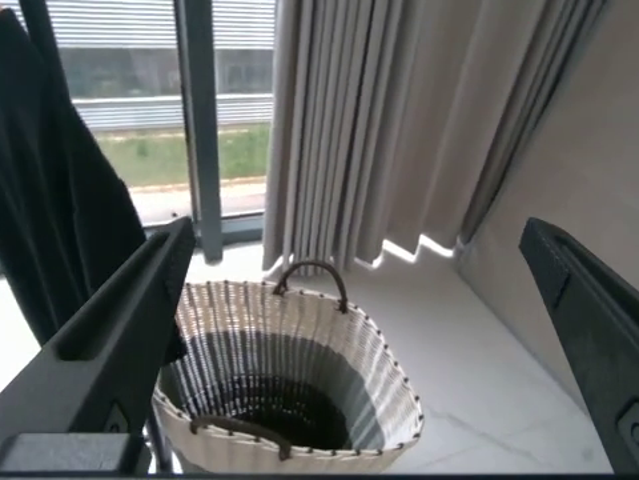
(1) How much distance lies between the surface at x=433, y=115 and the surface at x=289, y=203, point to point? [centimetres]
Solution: 51.2 cm or so.
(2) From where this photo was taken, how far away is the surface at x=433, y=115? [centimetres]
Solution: Around 131.0 cm.
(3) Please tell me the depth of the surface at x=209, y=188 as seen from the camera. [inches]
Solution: Depth: 52.8 in.
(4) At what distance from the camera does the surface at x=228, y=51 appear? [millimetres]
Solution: About 1167 mm.
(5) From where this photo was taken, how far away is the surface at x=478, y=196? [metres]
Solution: Maybe 1.569 m.
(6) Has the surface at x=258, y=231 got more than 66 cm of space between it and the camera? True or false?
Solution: True
